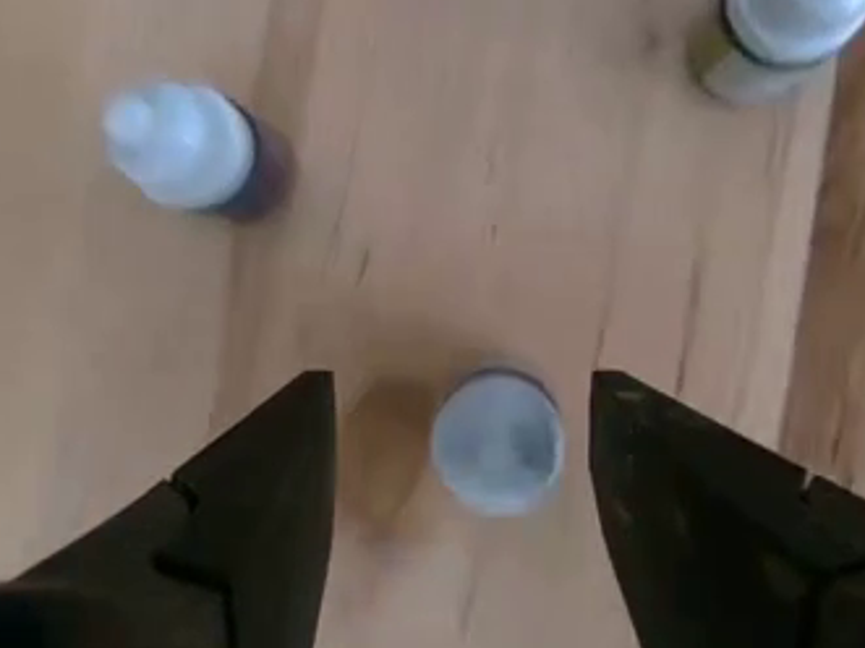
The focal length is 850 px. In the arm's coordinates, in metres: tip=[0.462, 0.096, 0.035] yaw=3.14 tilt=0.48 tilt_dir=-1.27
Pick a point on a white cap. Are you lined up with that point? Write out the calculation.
White cap: at (495, 442)
Going straight down, the gripper lands at: (472, 401)
Gap right in the picture ≈ 0.003 m
Gap up in the picture ≈ -0.005 m
Picture right, in the arm's axes = (cos(yaw), sin(yaw)) = (cos(3.14), sin(3.14)) = (-1.000, 0.002)
Picture up, in the arm's axes = (-sin(yaw), cos(yaw)) = (-0.002, -1.000)
Move = gap right × picture right + gap up × picture up = 0.003 × (-1.000, 0.002) + (-0.005) × (-0.002, -1.000) = (-0.003, 0.005) m
Target = tip + move = (0.462, 0.096) + (-0.003, 0.005) = (0.459, 0.101) m
Distance to move = √((-0.003)² + 0.005²) = 0.006 m
Lined up (within 0.02 m)? 0.006 < 0.02, so yes
